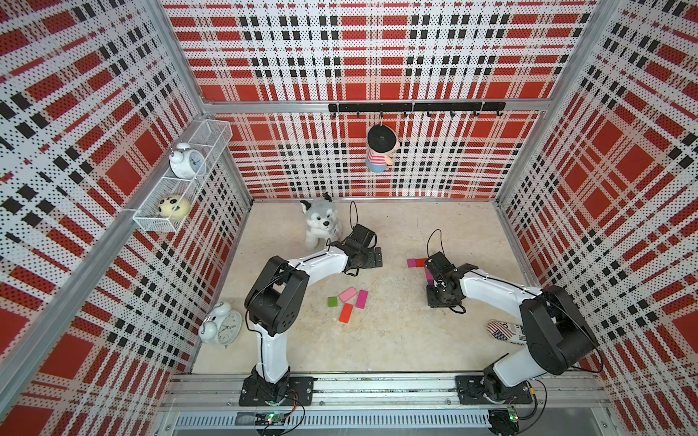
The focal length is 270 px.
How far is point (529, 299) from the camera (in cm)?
48.7
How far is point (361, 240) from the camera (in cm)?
77.3
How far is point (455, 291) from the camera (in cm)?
67.7
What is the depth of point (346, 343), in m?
0.840
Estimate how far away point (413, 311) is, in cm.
90.6
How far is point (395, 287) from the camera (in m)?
0.964
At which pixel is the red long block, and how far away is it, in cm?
(347, 309), 90.1 cm
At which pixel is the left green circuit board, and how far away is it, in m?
(274, 418), 0.707 m
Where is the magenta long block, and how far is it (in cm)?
(362, 298), 93.4 cm
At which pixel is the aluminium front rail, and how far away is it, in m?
(431, 405), 0.733 m
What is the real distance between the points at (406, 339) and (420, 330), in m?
0.053
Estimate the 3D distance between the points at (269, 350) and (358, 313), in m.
0.383
